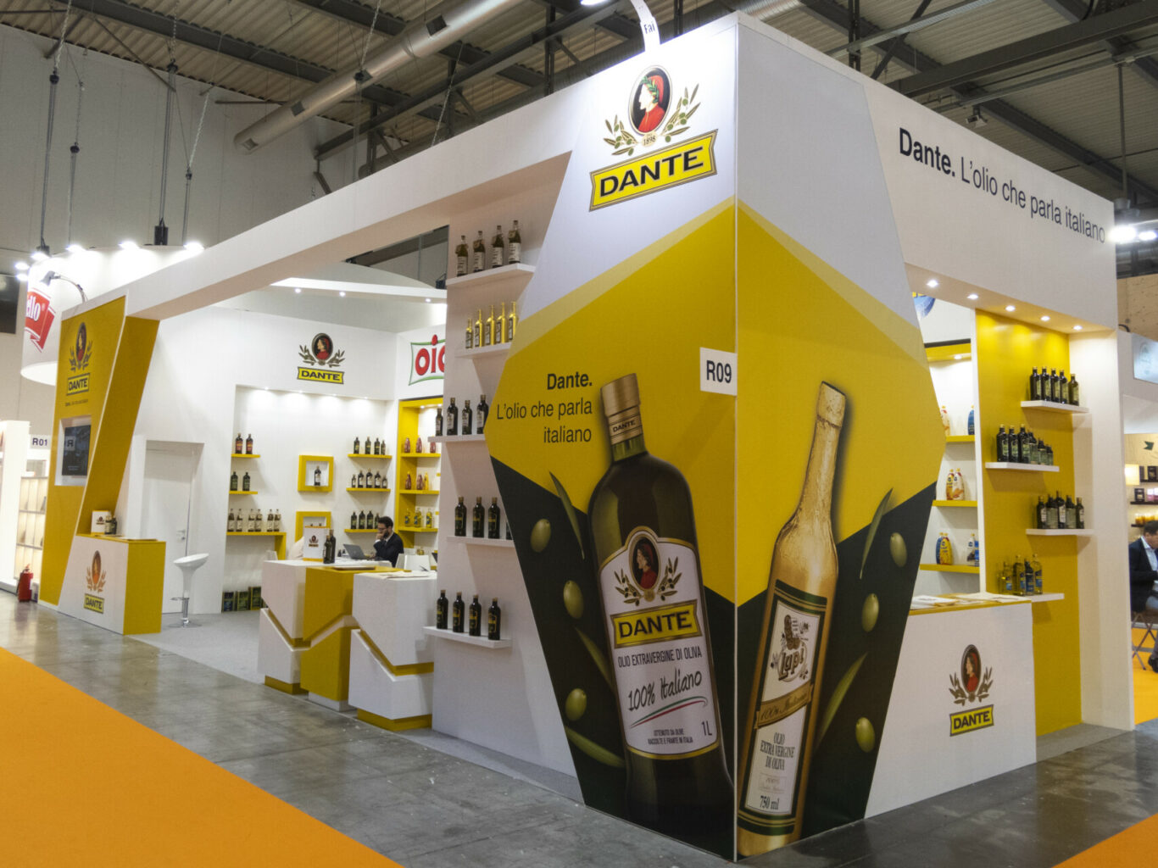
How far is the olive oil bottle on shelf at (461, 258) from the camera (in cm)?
517.2
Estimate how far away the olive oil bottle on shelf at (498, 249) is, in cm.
488.7
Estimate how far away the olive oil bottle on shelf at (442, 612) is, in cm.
498.8
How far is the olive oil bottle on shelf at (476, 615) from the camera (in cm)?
480.9
